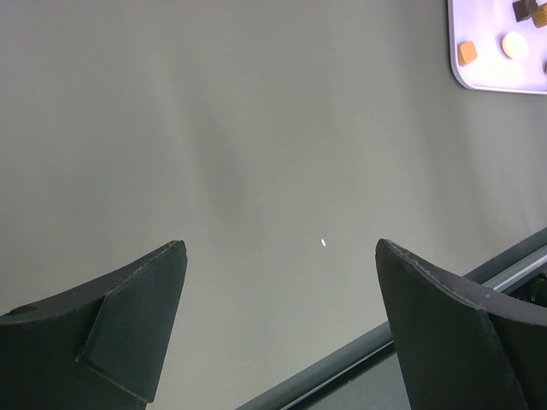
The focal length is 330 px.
Guess how far the bench at column 256, row 128 is from the lens.
[A] 32.4 cm
[B] 19.9 cm
[A]
Next, the distance between the bench at column 256, row 128 and the lavender tray at column 492, row 77.
[A] 23.6 cm
[B] 34.7 cm
[B]
Which is nearer to us in this shot, the spot at pixel column 356, row 131 or the spot at pixel column 491, row 243?
[A] the spot at pixel column 356, row 131
[B] the spot at pixel column 491, row 243
[A]
Depth of the lavender tray at column 492, row 77 from the viewer?
[A] 23.8 cm
[B] 12.7 cm
[C] 44.4 cm
[D] 83.0 cm
[C]
What distance separates the spot at pixel column 72, row 188 from the camera?
[A] 9.6 cm
[B] 26.6 cm
[C] 13.5 cm
[D] 19.0 cm
[B]
Which has the larger depth value, the spot at pixel column 189, row 132 or the spot at pixel column 431, row 68?
[A] the spot at pixel column 189, row 132
[B] the spot at pixel column 431, row 68
[B]
Depth comparison between the spot at pixel column 155, row 120 and the spot at pixel column 436, row 70: which is farther?
[A] the spot at pixel column 155, row 120
[B] the spot at pixel column 436, row 70
[B]
How far do you reckon the spot at pixel column 431, row 68 is from the spot at pixel column 491, row 243?
[A] 45.9 cm
[B] 84.6 cm
[C] 24.9 cm
[C]
